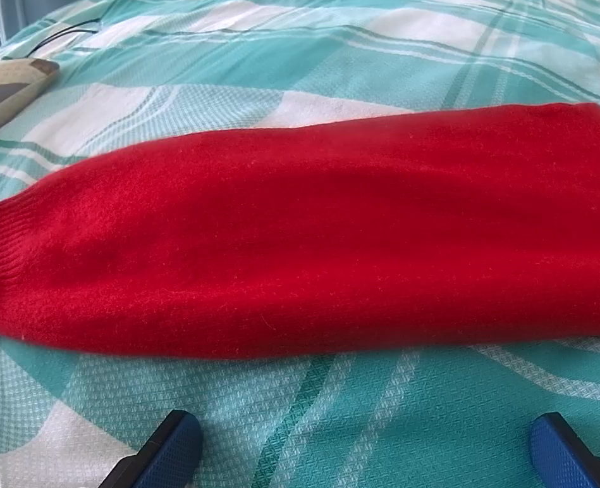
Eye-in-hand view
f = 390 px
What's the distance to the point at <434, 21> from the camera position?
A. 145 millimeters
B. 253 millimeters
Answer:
B
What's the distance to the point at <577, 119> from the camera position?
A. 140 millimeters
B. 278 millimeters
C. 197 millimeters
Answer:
A
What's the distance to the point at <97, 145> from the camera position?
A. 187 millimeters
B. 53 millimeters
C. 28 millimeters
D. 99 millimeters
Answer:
A
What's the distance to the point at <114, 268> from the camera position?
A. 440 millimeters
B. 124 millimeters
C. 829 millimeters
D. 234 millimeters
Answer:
B
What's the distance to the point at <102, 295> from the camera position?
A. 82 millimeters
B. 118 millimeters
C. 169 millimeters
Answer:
B
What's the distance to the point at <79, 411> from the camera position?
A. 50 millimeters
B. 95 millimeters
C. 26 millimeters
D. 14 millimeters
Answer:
B
